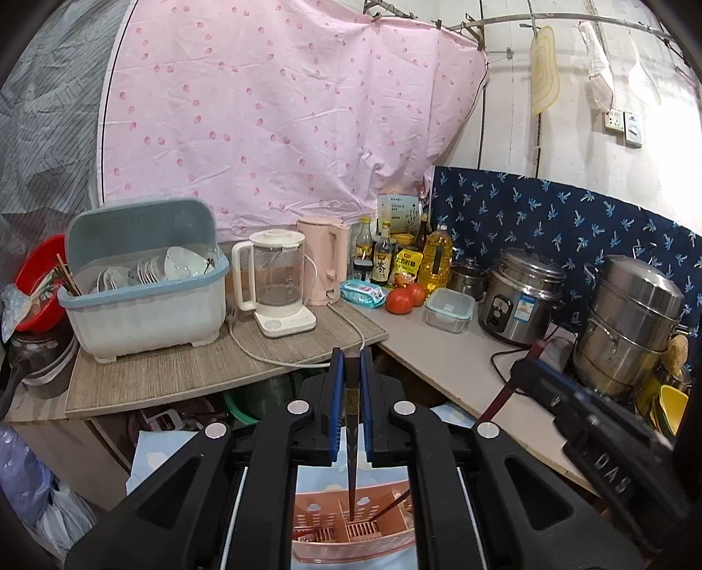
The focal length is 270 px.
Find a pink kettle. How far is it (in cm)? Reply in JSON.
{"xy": [325, 263], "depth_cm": 74.7}
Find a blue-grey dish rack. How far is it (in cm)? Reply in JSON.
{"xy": [141, 298], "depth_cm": 39.7}
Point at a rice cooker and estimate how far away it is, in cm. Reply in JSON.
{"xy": [522, 298], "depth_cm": 65.3}
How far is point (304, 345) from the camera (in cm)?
61.1
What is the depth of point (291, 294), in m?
0.670
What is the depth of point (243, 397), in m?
0.721
